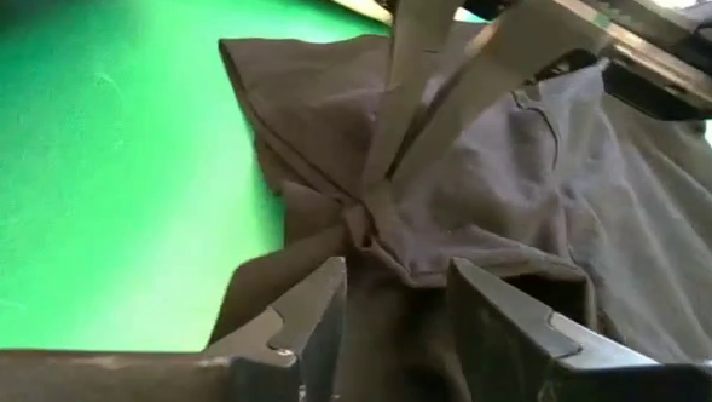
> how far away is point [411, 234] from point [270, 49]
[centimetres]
around 14.8 cm
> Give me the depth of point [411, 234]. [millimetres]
around 175 mm
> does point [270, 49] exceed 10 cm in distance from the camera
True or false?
true
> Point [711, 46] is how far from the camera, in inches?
around 4.9 in
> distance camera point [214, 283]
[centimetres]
around 15.5 cm
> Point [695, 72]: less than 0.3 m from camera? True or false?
true
